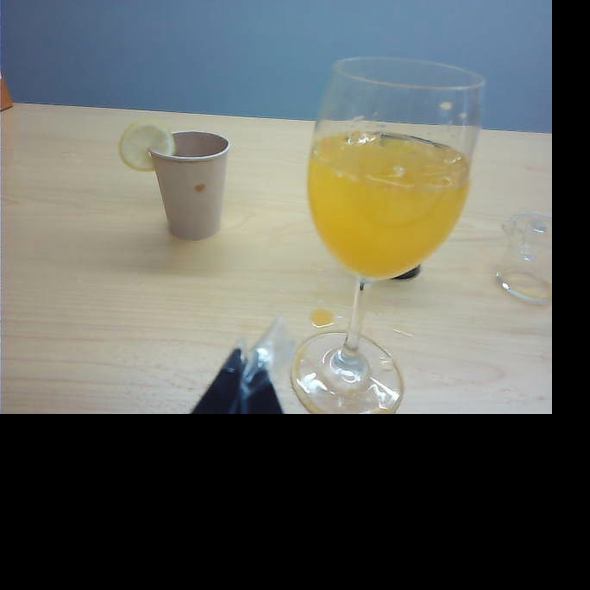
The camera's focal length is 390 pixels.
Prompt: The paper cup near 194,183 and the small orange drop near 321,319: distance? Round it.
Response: Around 17 cm.

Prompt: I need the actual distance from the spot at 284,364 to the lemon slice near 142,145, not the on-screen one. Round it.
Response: Around 22 cm.

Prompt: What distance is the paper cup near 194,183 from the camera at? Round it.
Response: Around 36 cm.

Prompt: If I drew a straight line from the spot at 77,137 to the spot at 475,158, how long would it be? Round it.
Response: Around 64 cm.

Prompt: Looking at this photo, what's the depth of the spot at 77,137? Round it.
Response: Around 63 cm.

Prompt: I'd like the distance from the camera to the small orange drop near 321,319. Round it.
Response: Around 32 cm.

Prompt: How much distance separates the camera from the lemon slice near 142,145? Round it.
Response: Around 35 cm.

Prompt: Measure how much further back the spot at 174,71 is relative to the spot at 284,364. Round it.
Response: Around 46 cm.

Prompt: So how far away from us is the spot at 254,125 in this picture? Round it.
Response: Around 73 cm.

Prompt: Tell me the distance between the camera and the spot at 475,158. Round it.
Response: Around 64 cm.

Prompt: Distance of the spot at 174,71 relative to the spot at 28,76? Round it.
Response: Around 28 cm.

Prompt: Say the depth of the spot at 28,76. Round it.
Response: Around 75 cm.

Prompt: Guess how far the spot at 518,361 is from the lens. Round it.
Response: Around 29 cm.

